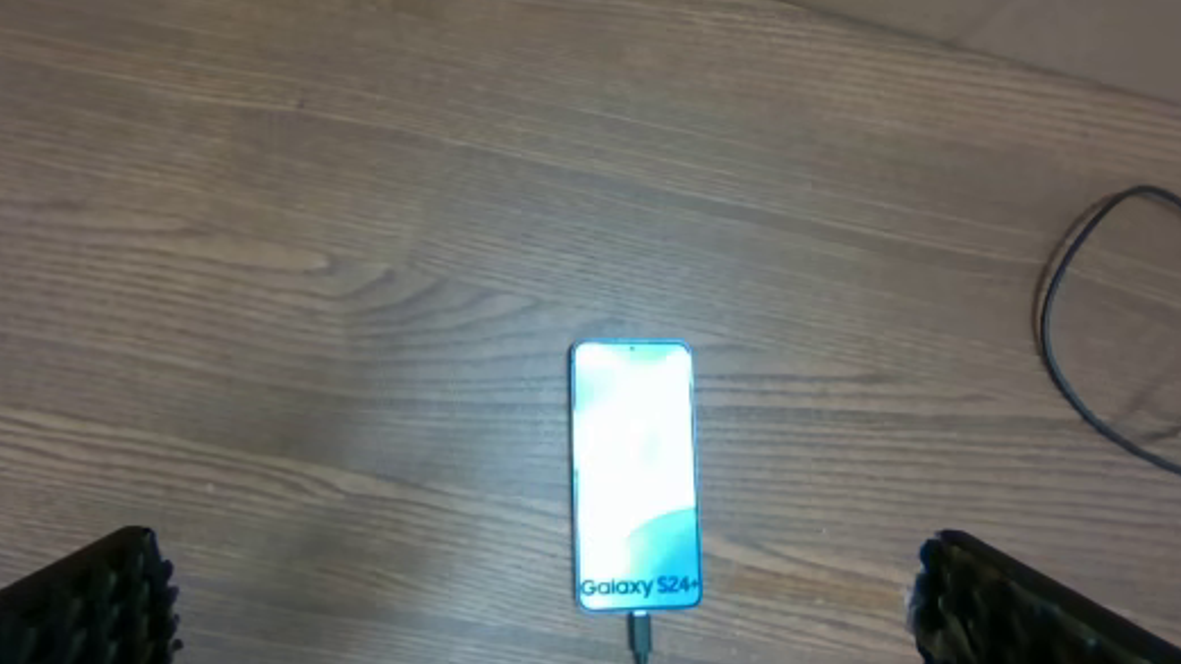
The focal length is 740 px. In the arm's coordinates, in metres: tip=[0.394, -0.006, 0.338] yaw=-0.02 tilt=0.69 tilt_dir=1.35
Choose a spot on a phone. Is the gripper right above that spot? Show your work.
Phone: at (635, 456)
Where the gripper would land: (424, 494)
Offset right in the image ≈ 0.124 m
Offset up in the image ≈ 0.023 m
Image right, in the arm's axes = (cos(yaw), sin(yaw)) = (cos(-0.02), sin(-0.02)) = (1.000, -0.020)
Image up, in the arm's axes = (-sin(yaw), cos(yaw)) = (0.020, 1.000)
Move = offset right × image right + offset up × image up = 0.124 × (1.000, -0.020) + 0.023 × (0.020, 1.000) = (0.124, 0.021) m
Goal = tip + move = (0.394, -0.006) + (0.124, 0.021) = (0.518, 0.015) m
Length of the move = √(0.124² + 0.021²) = 0.126 m
Lined up (within 0.02 m)? 0.126 ≥ 0.02, so no
